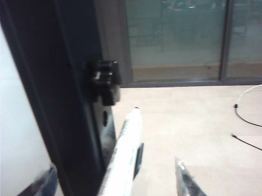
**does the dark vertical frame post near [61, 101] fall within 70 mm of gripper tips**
Yes.

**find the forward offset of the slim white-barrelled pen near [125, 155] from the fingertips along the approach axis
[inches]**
0.5 in.

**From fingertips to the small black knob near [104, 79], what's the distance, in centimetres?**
4.7 cm.

